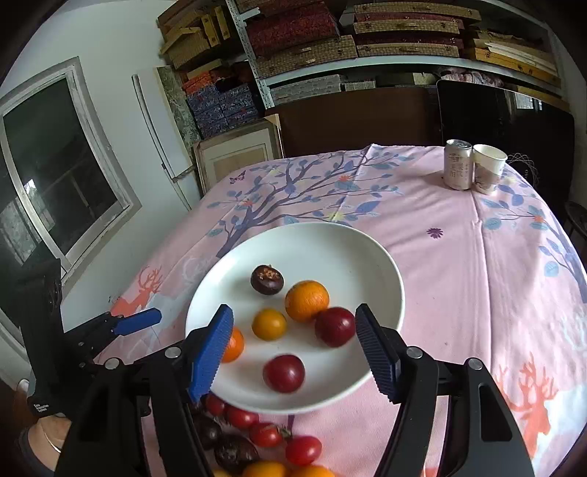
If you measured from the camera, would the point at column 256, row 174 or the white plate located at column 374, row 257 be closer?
The white plate located at column 374, row 257
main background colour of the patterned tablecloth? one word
pink
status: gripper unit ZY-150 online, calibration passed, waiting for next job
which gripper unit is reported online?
ZY-150
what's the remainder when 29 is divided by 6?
5
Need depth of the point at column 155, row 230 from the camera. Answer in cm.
122.9 cm
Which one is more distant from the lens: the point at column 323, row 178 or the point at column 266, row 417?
The point at column 323, row 178
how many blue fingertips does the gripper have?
two
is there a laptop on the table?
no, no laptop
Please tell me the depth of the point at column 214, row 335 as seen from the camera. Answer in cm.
8.9 cm
